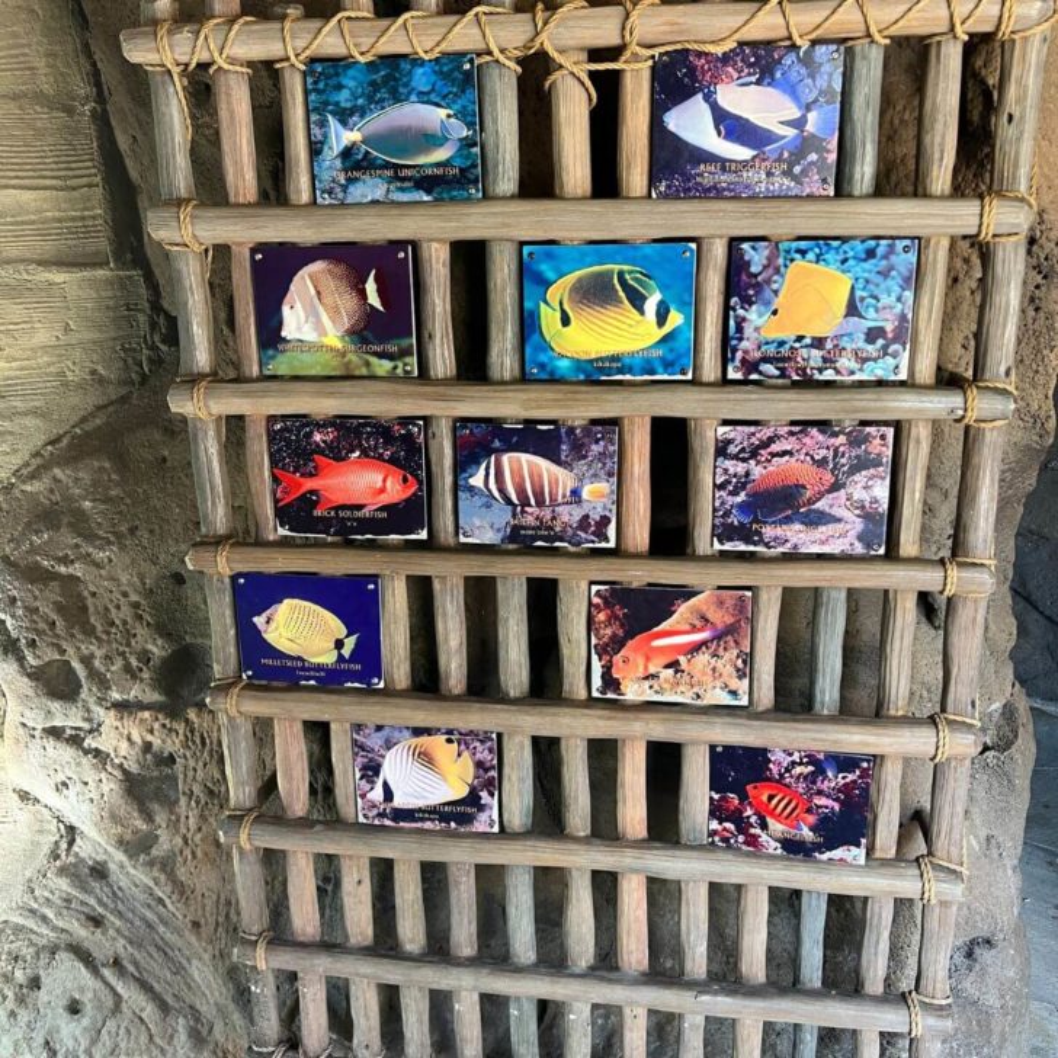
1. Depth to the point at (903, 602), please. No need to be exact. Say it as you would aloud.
two hundred twenty centimetres
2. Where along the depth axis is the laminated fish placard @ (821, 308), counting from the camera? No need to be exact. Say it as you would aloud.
two hundred twelve centimetres
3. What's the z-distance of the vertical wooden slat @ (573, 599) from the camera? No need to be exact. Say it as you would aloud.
two hundred twenty-four centimetres
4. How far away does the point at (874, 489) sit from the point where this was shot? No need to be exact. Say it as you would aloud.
two hundred seventeen centimetres
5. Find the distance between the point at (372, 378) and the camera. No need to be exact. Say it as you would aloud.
two hundred twenty-three centimetres
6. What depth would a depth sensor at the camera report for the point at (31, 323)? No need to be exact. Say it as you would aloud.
two hundred forty-five centimetres
